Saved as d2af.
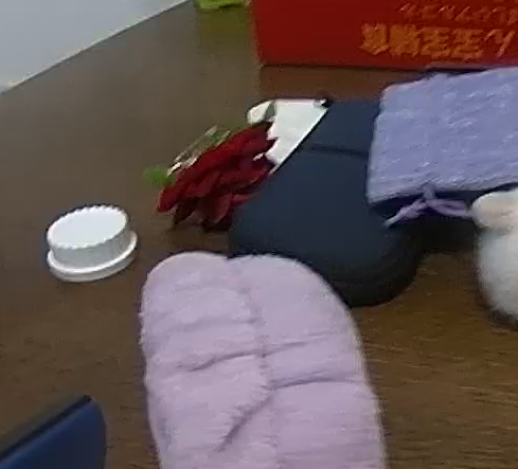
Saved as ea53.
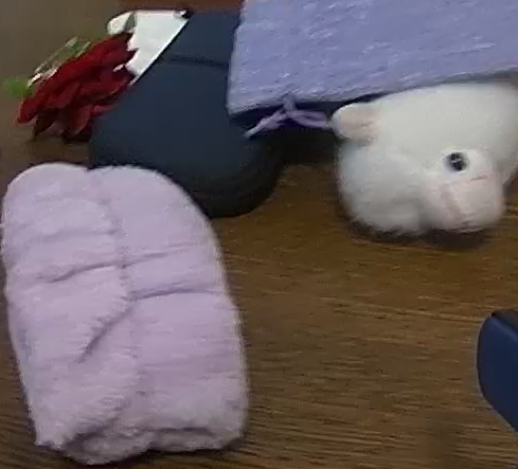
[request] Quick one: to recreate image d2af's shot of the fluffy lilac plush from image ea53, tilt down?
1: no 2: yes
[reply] 1: no
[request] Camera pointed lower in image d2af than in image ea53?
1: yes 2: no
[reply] 2: no
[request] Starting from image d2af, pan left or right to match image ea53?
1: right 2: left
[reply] 1: right
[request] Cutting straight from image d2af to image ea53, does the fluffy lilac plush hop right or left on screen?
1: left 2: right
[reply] 1: left
